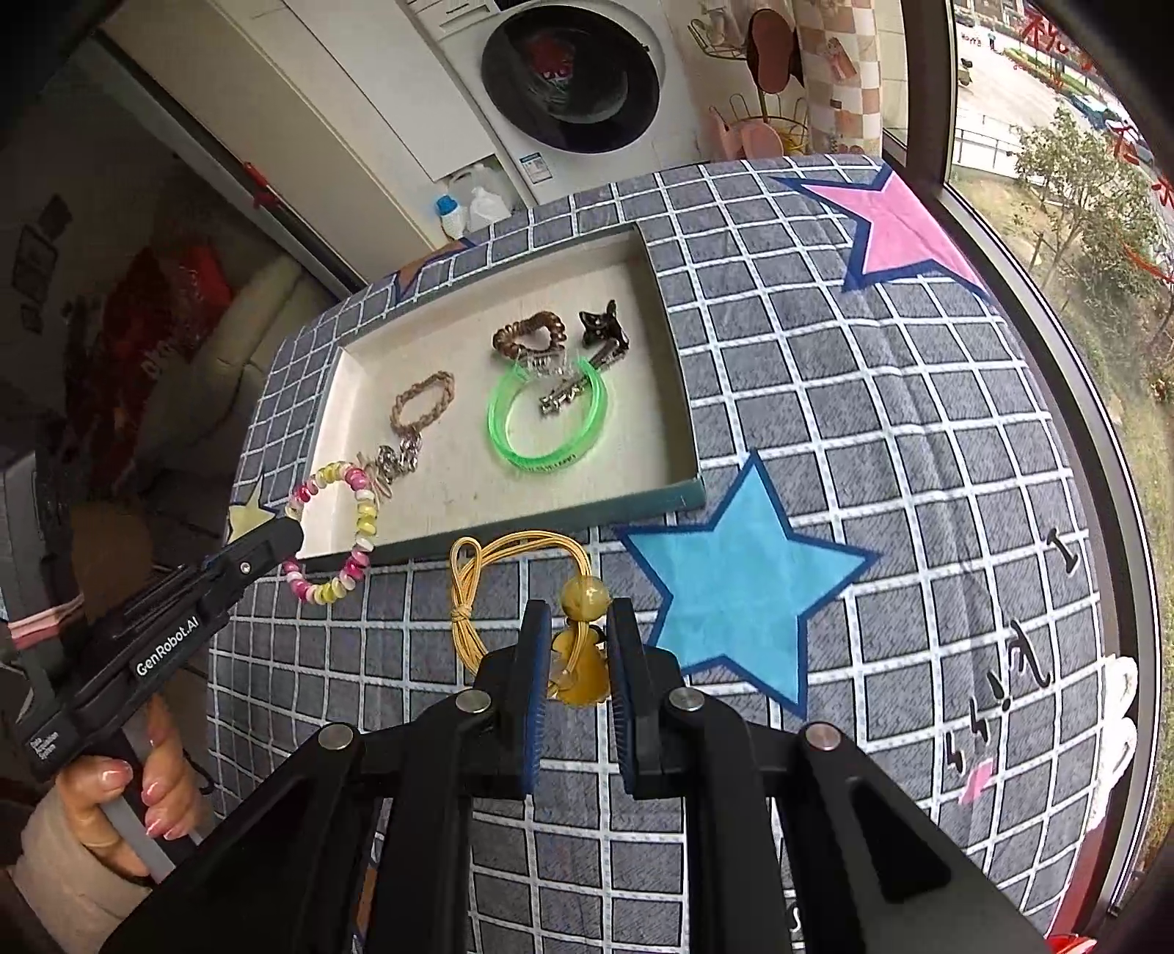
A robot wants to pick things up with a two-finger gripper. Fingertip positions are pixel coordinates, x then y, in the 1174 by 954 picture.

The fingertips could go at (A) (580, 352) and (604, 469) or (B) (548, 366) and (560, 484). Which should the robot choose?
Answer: B

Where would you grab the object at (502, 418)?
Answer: [[498, 466], [610, 375]]

